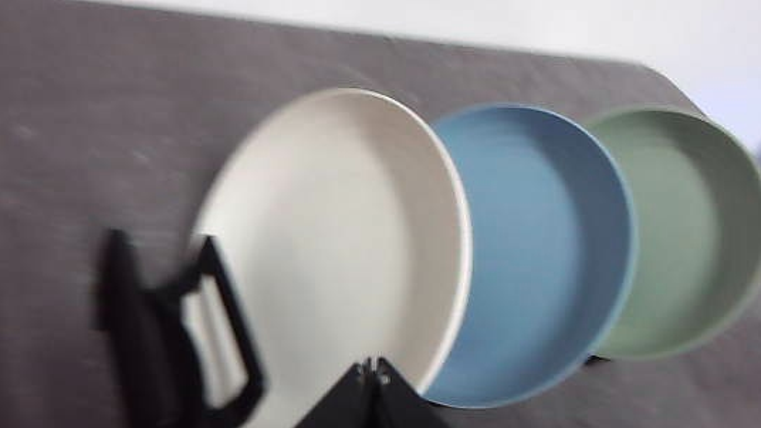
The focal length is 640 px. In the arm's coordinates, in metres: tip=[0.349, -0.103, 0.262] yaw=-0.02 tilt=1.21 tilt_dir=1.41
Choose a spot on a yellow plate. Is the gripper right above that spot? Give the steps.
Yellow plate: pixel (340, 250)
Spot straight below the gripper: below the picture
Offset right in the picture ≈ 0.033 m
Offset up in the picture ≈ 0.197 m
Picture right, in the arm's axes = (cos(yaw), sin(yaw)) = (cos(-0.02), sin(-0.02)) = (1.000, -0.020)
Picture up, in the arm's axes = (-sin(yaw), cos(yaw)) = (0.020, 1.000)
Move = offset right × picture right + offset up × picture up = 0.033 × (1.000, -0.020) + 0.197 × (0.020, 1.000) = (0.037, 0.196) m
New position = tip + move = (0.349, -0.103) + (0.037, 0.196) = (0.386, 0.093) m
Length of the move = √(0.037² + 0.196²) = 0.199 m
Lined up (within 0.02 m)? 0.199 ≥ 0.02, so no
